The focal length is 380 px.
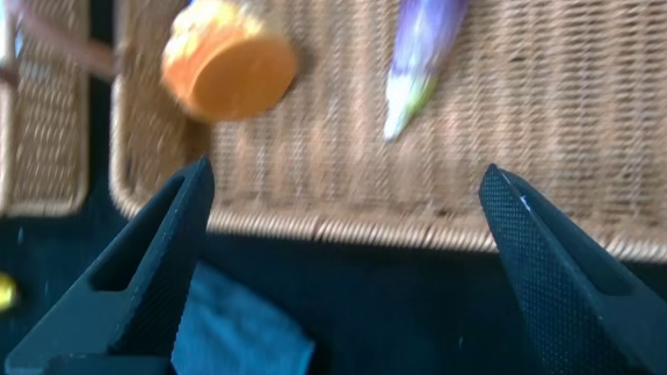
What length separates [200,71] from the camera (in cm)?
20.1

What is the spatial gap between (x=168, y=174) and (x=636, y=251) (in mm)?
264

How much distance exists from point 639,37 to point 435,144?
122 mm

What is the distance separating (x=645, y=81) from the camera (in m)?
0.21

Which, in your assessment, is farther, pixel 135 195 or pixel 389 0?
pixel 389 0

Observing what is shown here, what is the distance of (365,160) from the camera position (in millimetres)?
252

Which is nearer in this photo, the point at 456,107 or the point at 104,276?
the point at 104,276

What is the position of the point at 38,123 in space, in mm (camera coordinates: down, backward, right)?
(-48, -270, -220)

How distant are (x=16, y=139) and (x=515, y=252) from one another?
0.32 metres

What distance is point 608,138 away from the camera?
21.9 centimetres

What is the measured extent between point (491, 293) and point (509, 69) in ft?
0.45

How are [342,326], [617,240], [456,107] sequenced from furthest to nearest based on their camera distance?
[342,326]
[456,107]
[617,240]

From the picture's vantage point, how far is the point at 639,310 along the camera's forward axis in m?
0.08

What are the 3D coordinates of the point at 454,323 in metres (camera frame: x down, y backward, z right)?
(0.087, -0.242, 0.077)

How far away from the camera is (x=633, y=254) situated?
16.1 cm

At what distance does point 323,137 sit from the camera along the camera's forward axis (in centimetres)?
25.9

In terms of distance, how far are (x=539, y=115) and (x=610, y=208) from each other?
6.6cm

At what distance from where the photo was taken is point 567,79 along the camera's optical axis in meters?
0.22

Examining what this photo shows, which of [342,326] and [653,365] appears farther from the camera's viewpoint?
[342,326]

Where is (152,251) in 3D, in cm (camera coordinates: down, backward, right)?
(1.5, -8.4, -4.2)

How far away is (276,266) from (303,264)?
21 mm

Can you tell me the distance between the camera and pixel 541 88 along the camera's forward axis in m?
0.23

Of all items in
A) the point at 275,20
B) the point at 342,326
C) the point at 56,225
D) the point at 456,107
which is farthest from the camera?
the point at 56,225
